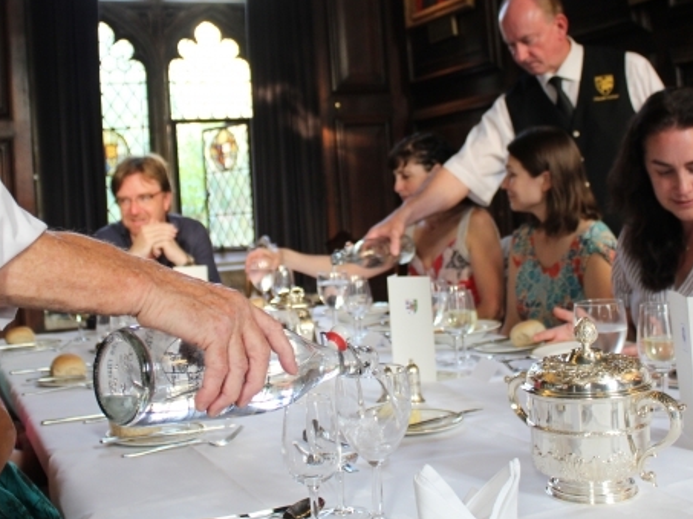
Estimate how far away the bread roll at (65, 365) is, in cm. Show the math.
Edges: (50, 367), (86, 365)
Actual span parallel to the image plane: about 9.3 cm
Span in pixels = sqrt((86 - 50)^2 + (367 - 365)^2) = 36 px
Focal length: about 980 px
Distance from the camera = focal length * actual span / span in pixels = 980 * 9.3 / 36 = 253.2 cm
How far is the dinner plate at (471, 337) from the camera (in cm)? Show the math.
Edges: (435, 342), (500, 326)
Actual span parallel to the image plane: about 18.9 cm
Span in pixels = sqrt((500 - 435)^2 + (342 - 326)^2) = 67 px
Distance from the camera = focal length * actual span / span in pixels = 980 * 18.9 / 67 = 276.4 cm
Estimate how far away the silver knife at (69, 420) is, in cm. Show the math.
Edges: (40, 423), (105, 416)
Actual span parallel to the image plane: about 12.8 cm
Span in pixels = sqrt((105 - 40)^2 + (423 - 416)^2) = 65 px
Distance from the camera = focal length * actual span / span in pixels = 980 * 12.8 / 65 = 193.0 cm
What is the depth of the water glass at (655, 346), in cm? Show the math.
Edges: (653, 299), (664, 392)
Actual span parallel to the image plane: about 16.6 cm
Span in pixels = sqrt((664 - 653)^2 + (392 - 299)^2) = 94 px
Distance from the camera = focal length * actual span / span in pixels = 980 * 16.6 / 94 = 173.1 cm
